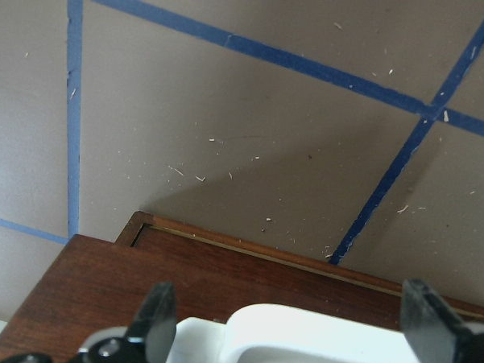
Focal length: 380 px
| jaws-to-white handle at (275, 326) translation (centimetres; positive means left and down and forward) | (0.5, 1.9, -0.2) |
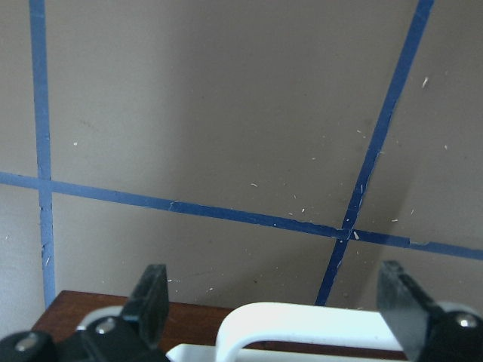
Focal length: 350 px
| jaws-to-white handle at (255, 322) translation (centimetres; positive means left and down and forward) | (0.8, 4.4, 2.3) |
